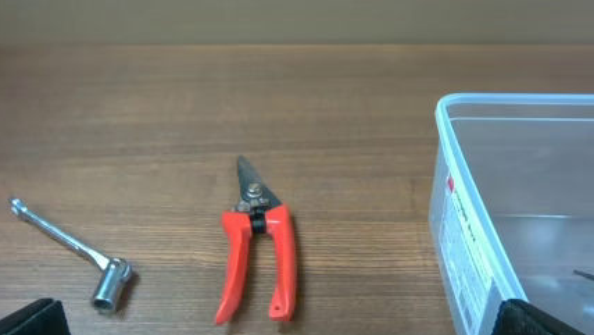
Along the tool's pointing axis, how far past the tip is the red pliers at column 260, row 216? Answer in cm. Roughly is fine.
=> 22 centimetres
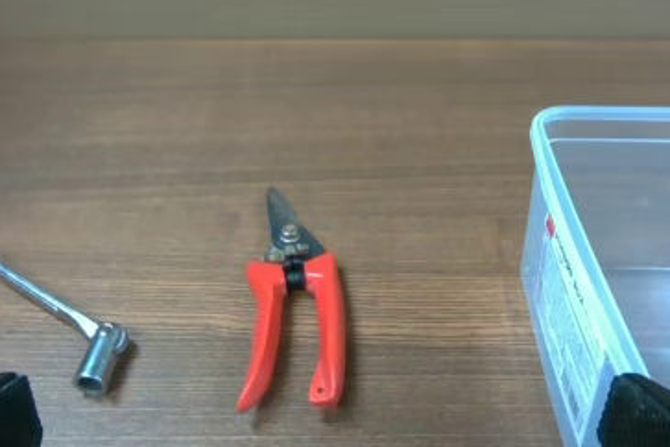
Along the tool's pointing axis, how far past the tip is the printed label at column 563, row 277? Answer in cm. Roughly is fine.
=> 12 centimetres
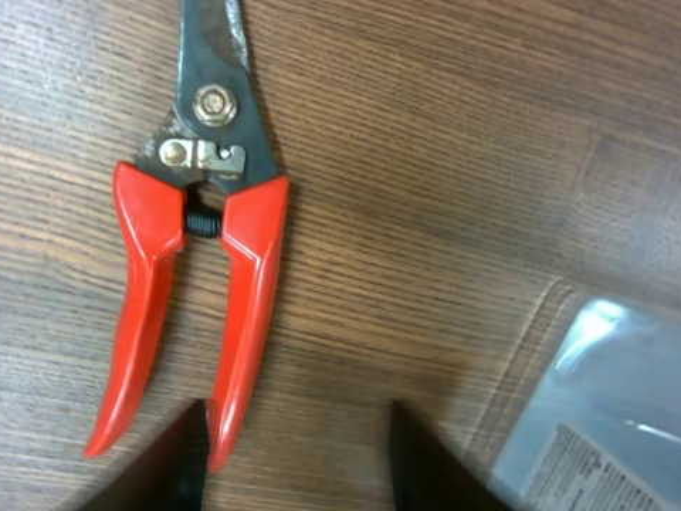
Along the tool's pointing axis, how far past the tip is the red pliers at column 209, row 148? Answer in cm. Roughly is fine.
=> 6 centimetres
